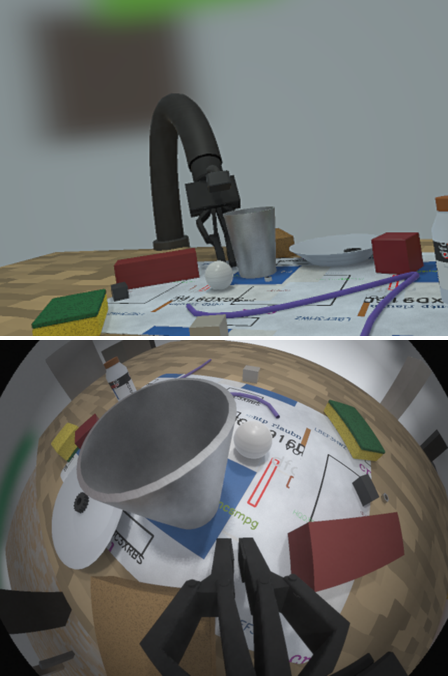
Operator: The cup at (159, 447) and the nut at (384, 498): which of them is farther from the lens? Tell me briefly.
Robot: The nut.
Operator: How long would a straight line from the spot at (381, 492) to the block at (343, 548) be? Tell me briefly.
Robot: Around 169 millimetres.
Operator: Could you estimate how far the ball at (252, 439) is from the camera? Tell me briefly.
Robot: Somewhere near 128 millimetres.
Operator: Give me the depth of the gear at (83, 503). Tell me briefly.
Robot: 138 millimetres.
